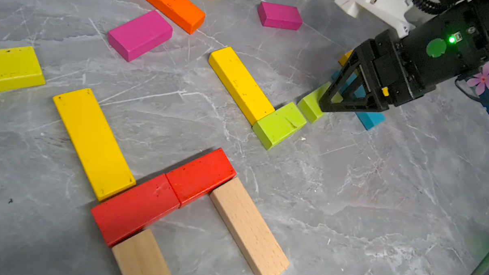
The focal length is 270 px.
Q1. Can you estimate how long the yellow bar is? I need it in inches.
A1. 3.6

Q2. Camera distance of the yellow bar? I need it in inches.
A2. 8.7

